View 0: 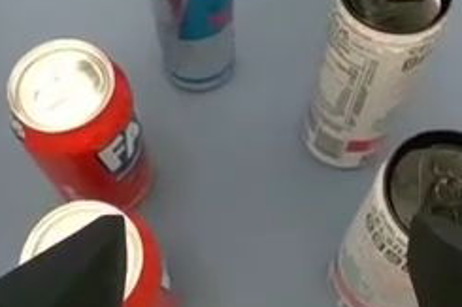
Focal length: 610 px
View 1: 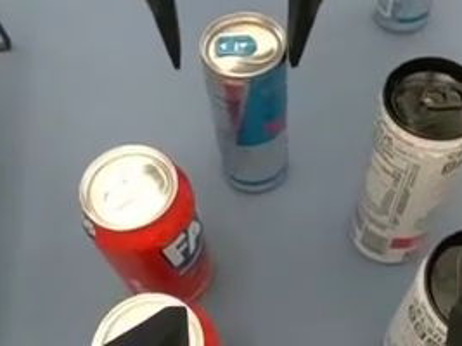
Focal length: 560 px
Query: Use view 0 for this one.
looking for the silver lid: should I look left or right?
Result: left
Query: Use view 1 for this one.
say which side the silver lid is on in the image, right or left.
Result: left
